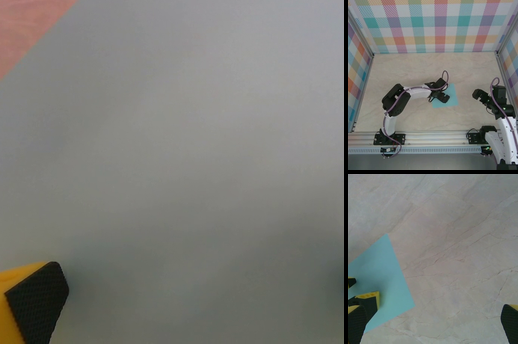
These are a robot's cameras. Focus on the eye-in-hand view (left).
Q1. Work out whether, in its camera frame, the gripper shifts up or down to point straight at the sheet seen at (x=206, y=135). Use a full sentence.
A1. The gripper, to aim squarely at the sheet seen at (x=206, y=135), must move in the image up.

